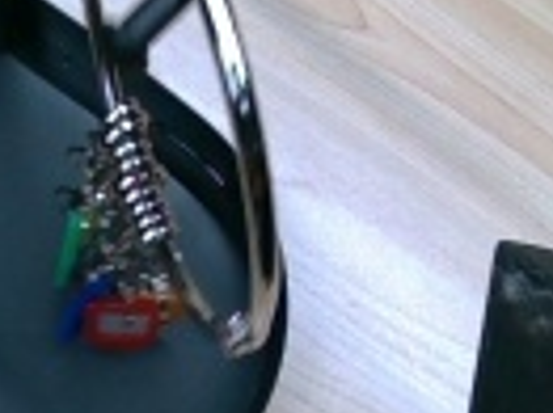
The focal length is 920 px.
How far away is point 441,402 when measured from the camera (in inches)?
12.07

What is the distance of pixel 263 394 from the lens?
291 millimetres

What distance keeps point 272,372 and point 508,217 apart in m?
0.101

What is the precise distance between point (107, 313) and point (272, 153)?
0.264ft

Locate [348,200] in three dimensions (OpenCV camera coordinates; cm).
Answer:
(2.3, -0.2, 32.2)

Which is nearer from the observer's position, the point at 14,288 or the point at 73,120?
the point at 14,288

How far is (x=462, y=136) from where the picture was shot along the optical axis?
1.103 feet

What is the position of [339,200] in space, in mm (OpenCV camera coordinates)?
(20, -2, 321)

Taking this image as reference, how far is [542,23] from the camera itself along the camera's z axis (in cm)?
35.5

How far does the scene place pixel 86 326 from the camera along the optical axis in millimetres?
289

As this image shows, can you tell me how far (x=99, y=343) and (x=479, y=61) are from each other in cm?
16.9

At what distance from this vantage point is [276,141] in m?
0.324

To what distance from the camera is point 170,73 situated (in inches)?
12.75

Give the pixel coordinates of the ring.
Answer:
(246, 103)

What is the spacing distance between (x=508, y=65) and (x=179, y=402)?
16.9cm

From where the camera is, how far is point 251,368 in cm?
29.6
